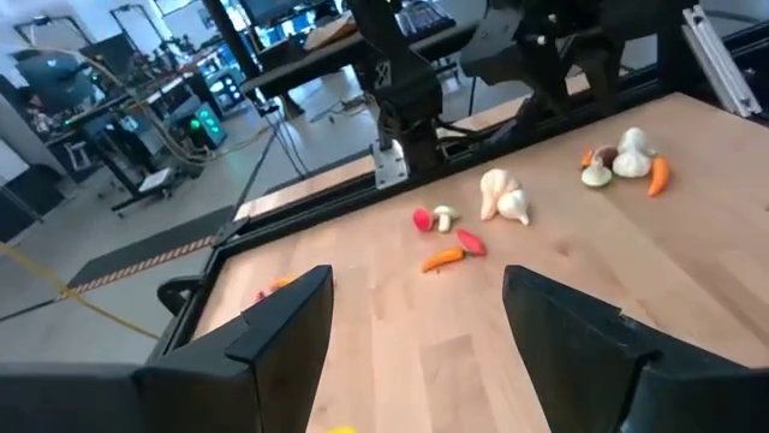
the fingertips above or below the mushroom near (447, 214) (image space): Below.
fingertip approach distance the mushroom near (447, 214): 36cm.
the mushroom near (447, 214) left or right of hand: Right.
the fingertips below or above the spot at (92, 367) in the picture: Above.
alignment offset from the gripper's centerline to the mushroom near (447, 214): 6cm right, 10cm down.
